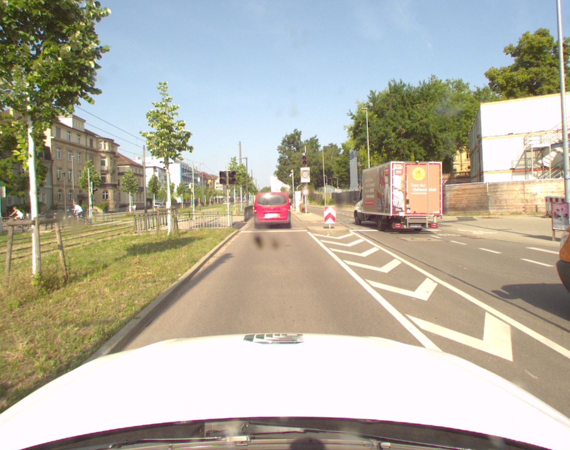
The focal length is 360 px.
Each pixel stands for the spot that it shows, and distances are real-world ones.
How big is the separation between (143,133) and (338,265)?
10.4 meters

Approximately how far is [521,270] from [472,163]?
43076 mm

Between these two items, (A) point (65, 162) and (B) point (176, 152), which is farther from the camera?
(A) point (65, 162)

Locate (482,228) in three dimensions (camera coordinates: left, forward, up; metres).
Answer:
(-8.87, 16.90, -0.11)

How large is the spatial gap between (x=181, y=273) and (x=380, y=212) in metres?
11.3

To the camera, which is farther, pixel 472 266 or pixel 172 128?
pixel 172 128

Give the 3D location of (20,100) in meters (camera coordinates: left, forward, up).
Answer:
(4.31, 5.57, 1.99)

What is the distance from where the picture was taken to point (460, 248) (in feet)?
36.4

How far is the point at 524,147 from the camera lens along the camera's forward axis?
95.9 ft

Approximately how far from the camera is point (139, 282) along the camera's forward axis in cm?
626

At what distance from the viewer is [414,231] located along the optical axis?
658 inches

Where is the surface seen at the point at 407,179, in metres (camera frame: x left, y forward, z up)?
(-4.87, 14.70, 1.83)

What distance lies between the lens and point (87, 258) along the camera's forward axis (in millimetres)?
9871

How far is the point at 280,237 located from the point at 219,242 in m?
3.31

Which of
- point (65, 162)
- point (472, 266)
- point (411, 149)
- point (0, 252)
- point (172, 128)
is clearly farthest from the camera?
point (65, 162)

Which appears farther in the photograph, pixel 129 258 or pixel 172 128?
pixel 172 128

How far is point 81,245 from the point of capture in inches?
524

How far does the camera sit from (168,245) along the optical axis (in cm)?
1153

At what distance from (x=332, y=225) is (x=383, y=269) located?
12.5 m

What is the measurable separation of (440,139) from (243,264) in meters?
41.2

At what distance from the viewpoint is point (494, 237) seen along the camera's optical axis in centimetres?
1376

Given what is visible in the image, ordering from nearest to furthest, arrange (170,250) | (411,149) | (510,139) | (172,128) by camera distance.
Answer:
(170,250), (172,128), (510,139), (411,149)

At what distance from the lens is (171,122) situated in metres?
14.2
